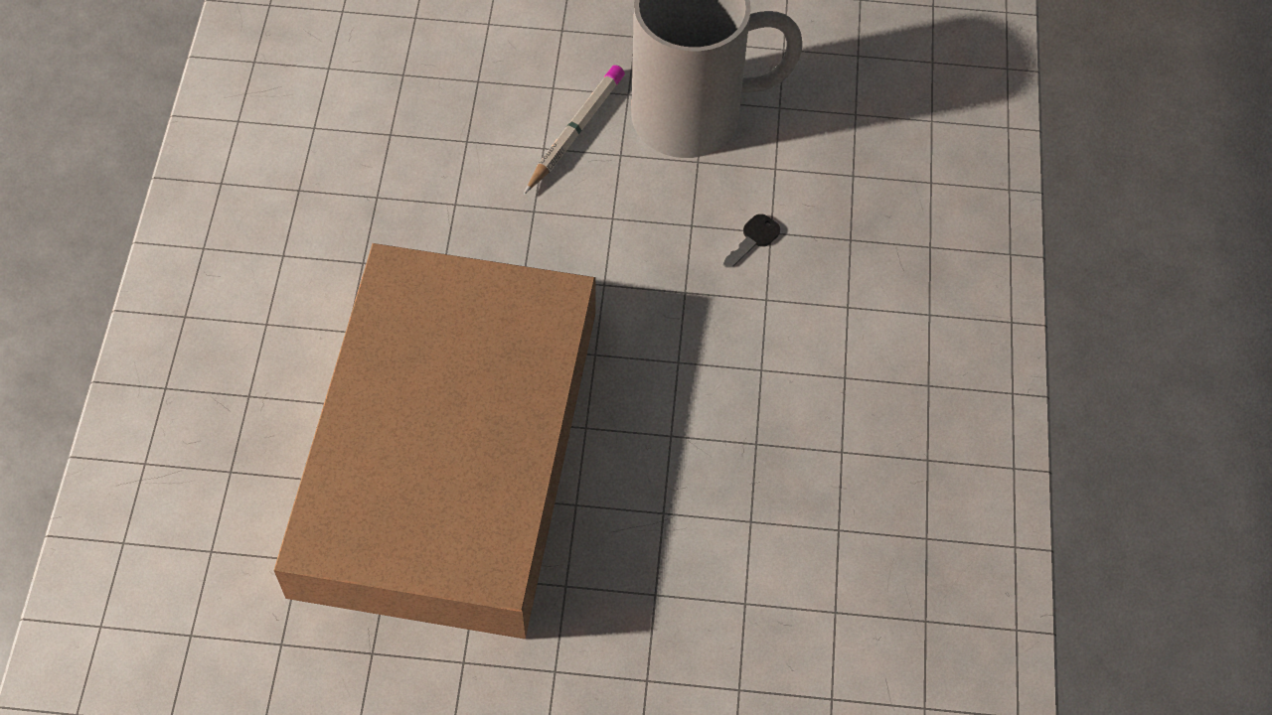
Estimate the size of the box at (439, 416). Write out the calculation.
Actual size ≈ 21.7 cm
Endpoints: (396, 617), (474, 259)
Apparent size = √((474 - 396)² + (617 - 259)²) = 366 px
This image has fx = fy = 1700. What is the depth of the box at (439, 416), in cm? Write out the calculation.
Distance from the camera = focal length · actual size / apparent size = 1700 · 21.7 / 366 = 100.8 cm
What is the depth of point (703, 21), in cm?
107.6
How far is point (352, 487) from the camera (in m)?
0.92
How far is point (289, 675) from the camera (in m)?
0.91
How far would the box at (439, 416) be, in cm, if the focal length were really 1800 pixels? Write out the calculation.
Distance from the camera = focal length · actual size / apparent size = 1800 · 21.7 / 366 = 106.7 cm
